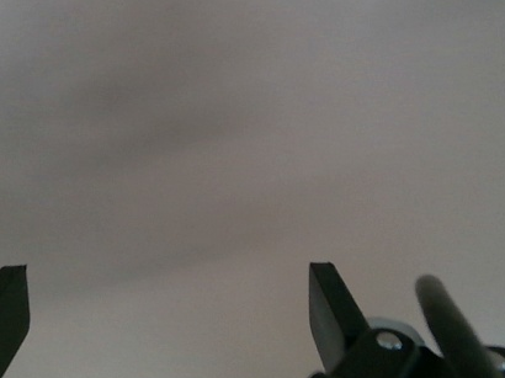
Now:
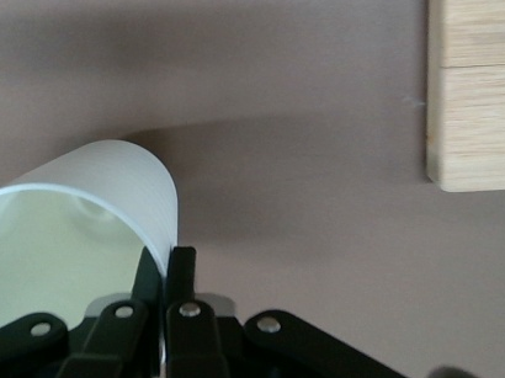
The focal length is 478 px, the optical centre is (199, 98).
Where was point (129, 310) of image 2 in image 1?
on the gripper
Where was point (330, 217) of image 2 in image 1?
out of view
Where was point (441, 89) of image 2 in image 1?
out of view
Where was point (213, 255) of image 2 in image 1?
[485, 152]
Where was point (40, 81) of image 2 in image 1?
[370, 73]
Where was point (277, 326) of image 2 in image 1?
on the gripper
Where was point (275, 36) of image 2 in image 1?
out of view
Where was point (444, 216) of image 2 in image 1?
out of view
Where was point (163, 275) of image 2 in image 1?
on the gripper
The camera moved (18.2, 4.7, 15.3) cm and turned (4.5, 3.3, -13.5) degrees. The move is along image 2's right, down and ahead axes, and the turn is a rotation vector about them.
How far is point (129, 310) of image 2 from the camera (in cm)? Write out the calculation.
Match in image 1: it moves with the camera, so can't triangulate
Depth ≈ 11.7 cm
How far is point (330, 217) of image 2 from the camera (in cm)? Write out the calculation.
Match in image 1: out of view, so can't triangulate
Depth ≈ 22.5 cm
